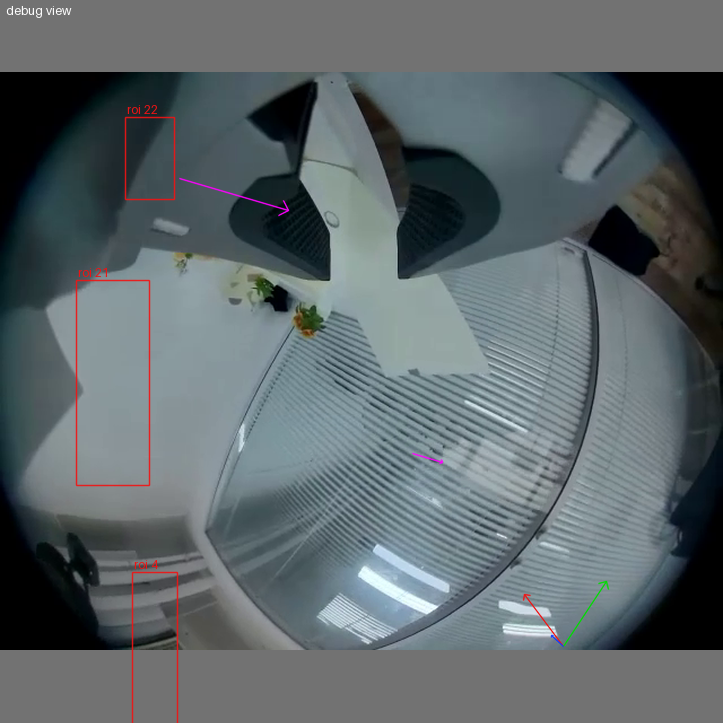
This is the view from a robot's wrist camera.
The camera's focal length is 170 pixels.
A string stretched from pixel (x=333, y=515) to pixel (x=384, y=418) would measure 35.1 centimeters.
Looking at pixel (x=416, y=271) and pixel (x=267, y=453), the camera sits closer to pixel (x=416, y=271).
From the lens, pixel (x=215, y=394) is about 71.6 centimeters away.
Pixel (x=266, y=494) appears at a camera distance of 53.7 centimeters.
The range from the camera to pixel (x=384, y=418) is 46.7 centimeters.
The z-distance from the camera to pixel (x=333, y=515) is 41.6 centimeters.
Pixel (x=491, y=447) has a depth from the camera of 32.4 centimeters.
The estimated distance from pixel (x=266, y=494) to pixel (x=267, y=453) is 17.9 centimeters.
